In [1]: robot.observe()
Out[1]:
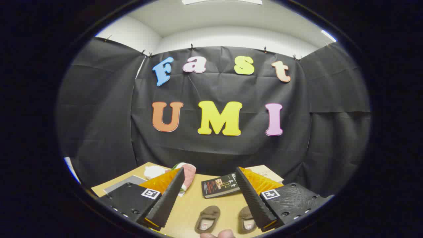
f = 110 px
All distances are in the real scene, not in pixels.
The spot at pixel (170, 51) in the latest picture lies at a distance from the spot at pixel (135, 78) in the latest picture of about 22.3 inches.
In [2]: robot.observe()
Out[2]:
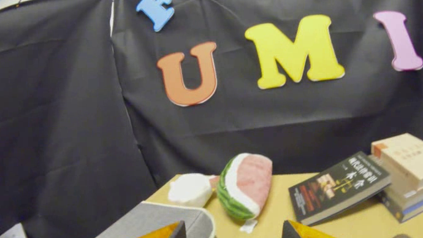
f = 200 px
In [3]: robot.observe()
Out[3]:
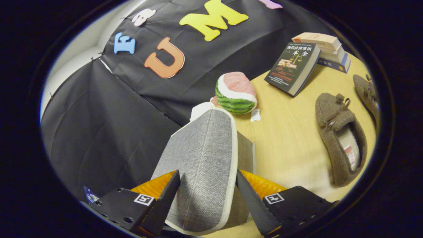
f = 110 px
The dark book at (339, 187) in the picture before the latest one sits 16.1 inches from the camera.
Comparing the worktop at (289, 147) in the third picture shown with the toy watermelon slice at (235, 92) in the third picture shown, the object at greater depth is the toy watermelon slice.
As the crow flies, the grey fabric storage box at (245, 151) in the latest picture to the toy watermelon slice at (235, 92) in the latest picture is 9.5 inches.
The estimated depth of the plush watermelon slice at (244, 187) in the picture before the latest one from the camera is 19.9 inches.
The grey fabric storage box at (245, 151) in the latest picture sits 9.6 inches from the camera.
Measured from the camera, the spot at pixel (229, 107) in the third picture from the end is 33.7 inches away.
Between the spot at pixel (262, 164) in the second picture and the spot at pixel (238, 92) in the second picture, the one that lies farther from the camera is the spot at pixel (238, 92) in the second picture.
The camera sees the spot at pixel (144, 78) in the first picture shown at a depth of 36.9 inches.
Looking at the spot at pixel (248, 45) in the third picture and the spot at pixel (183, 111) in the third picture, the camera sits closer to the spot at pixel (248, 45) in the third picture.
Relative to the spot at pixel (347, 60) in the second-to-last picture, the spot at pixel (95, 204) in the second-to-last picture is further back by 10.6 inches.
